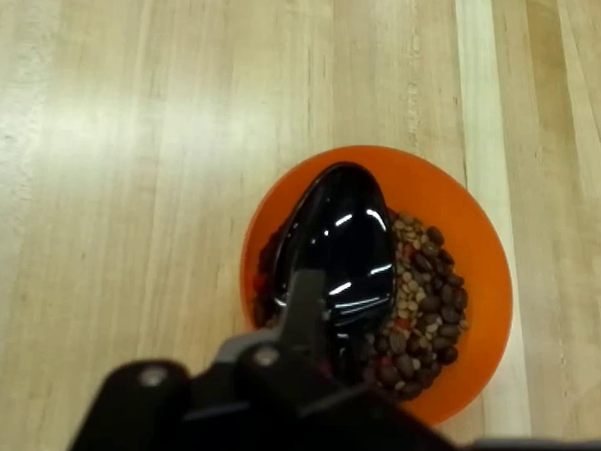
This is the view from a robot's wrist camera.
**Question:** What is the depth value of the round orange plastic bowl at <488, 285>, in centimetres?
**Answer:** about 27.2 centimetres

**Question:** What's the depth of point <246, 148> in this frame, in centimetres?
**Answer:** about 30.4 centimetres

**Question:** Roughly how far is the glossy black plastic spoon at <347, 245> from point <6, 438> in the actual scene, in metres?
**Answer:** about 0.145 metres

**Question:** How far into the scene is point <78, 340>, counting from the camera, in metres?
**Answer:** about 0.260 metres

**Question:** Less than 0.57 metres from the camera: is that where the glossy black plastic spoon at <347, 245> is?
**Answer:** yes

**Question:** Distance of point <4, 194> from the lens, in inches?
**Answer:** about 10.7 inches

